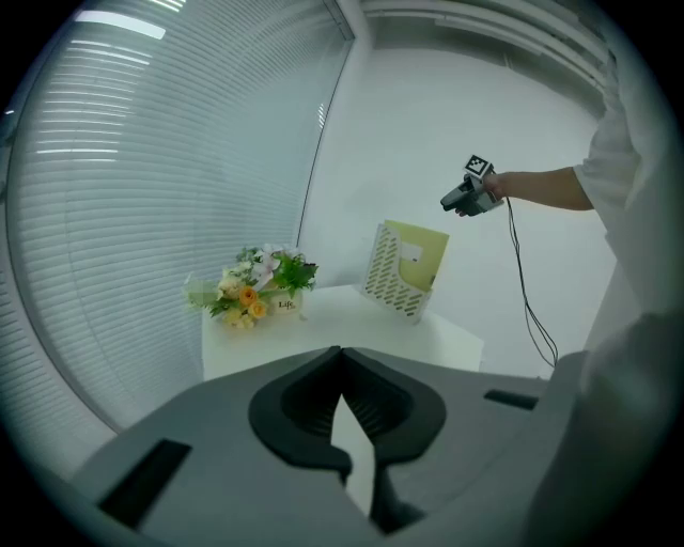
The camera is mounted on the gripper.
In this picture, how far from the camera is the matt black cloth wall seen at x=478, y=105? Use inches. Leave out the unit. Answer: not in this picture
Give the pixel coordinates of any folder. Answer: x=419, y=258
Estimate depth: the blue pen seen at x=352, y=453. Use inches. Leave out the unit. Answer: not in the image
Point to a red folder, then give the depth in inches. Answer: not in the image
